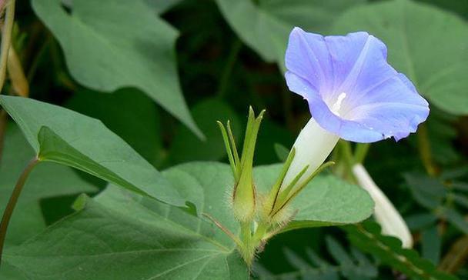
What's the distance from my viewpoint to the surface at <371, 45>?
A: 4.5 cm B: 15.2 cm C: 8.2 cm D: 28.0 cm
D: 28.0 cm
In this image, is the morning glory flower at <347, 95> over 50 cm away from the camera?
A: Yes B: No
B: No
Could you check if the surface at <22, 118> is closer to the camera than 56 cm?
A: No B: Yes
B: Yes
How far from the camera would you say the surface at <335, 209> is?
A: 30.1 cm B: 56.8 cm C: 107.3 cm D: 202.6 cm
A: 30.1 cm
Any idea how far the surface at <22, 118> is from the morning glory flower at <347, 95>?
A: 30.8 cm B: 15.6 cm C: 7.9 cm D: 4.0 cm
C: 7.9 cm
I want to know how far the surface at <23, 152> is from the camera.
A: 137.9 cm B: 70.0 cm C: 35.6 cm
C: 35.6 cm
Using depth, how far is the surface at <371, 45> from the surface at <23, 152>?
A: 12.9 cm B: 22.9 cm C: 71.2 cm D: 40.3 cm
A: 12.9 cm
